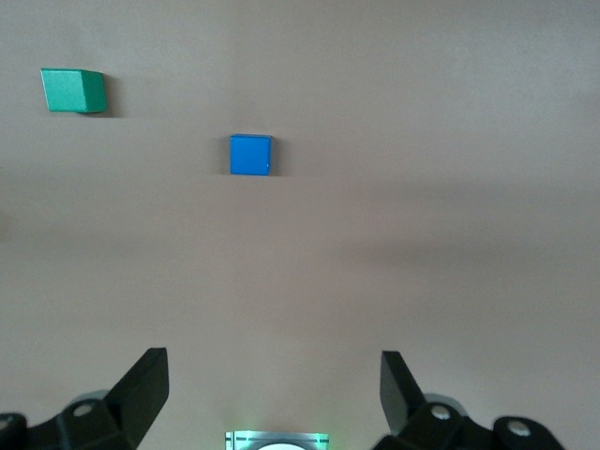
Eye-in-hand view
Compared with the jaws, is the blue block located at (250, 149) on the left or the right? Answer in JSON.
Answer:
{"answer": "left"}
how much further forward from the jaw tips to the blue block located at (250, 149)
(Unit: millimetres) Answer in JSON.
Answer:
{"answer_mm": 324}
